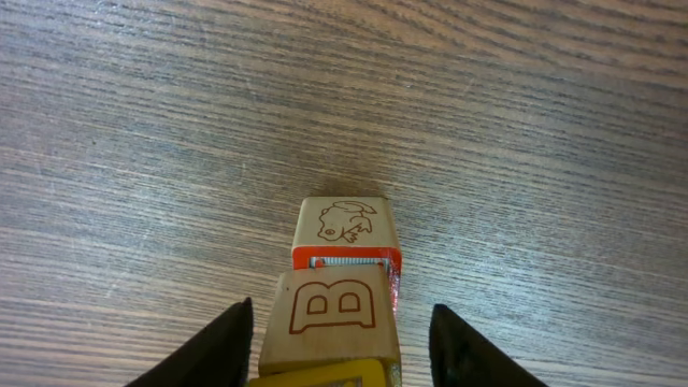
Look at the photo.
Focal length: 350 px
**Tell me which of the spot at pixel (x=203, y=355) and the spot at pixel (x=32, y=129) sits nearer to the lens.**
The spot at pixel (x=203, y=355) is nearer the lens.

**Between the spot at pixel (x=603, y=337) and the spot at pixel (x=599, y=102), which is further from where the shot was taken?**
The spot at pixel (x=603, y=337) is deeper.

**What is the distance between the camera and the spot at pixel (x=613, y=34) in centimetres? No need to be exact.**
Close to 10 centimeters.

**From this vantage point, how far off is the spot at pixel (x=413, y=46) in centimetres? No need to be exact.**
Looks like 10 centimeters.

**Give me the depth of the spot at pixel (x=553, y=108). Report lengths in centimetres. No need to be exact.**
I'd say 11 centimeters.

